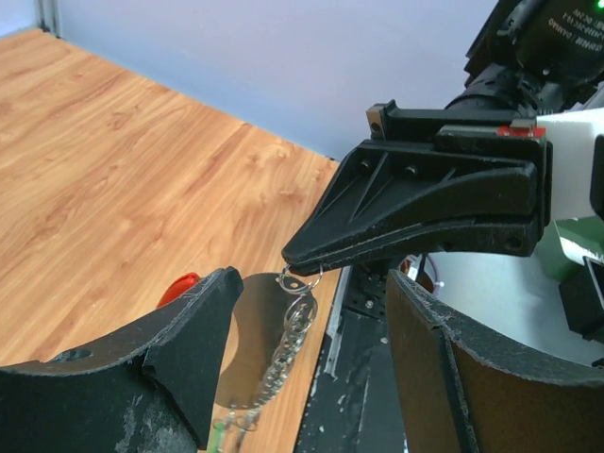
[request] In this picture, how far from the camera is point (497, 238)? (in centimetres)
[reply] The depth is 19.6 centimetres.
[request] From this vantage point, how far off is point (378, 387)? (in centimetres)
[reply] 48.4 centimetres, roughly.
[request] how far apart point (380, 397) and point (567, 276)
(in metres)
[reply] My estimate is 0.485 metres.
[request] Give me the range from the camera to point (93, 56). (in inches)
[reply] The depth is 31.2 inches.
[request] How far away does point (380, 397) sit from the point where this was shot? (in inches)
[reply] About 18.7 inches.
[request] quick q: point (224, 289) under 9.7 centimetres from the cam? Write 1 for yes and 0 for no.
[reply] 0
